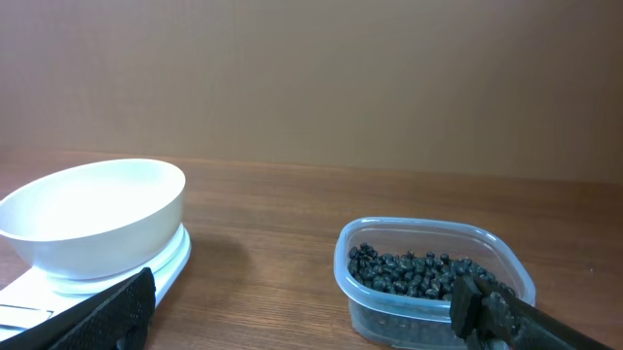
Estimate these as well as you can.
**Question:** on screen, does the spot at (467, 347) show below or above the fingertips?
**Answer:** below

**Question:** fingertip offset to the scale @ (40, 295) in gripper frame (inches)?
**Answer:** left 10.1 in, down 6.2 in, forward 5.9 in

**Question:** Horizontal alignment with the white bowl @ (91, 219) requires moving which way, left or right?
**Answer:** left

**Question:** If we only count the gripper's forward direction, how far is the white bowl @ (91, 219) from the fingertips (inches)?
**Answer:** ~9.6 in

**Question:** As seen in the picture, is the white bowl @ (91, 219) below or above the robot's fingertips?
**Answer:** above

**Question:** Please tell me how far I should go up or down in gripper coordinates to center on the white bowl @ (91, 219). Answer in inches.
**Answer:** down 5.2 in

